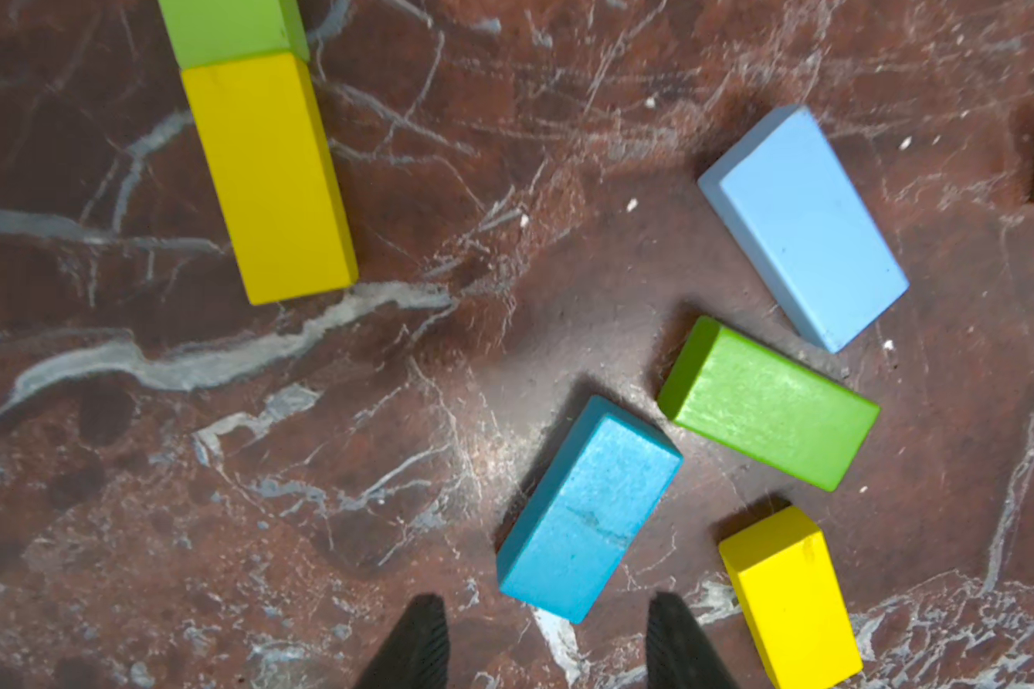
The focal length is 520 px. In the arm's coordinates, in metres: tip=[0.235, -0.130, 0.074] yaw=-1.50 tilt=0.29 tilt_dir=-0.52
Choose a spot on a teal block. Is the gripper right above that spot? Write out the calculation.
Teal block: at (588, 508)
Where the gripper would land: (512, 452)
Offset right in the image ≈ 0.020 m
Offset up in the image ≈ -0.010 m
Image right, in the arm's axes = (cos(yaw), sin(yaw)) = (cos(-1.50), sin(-1.50)) = (0.071, -0.997)
Image up, in the arm's axes = (-sin(yaw), cos(yaw)) = (0.997, 0.071)
Move = offset right × image right + offset up × image up = 0.020 × (0.071, -0.997) + (-0.010) × (0.997, 0.071) = (-0.009, -0.021) m
Goal = tip + move = (0.235, -0.130) + (-0.009, -0.021) = (0.226, -0.151) m
Length of the move = √((-0.009)² + (-0.021)²) = 0.023 m
Lined up (within 0.02 m)? 0.023 ≥ 0.02, so no
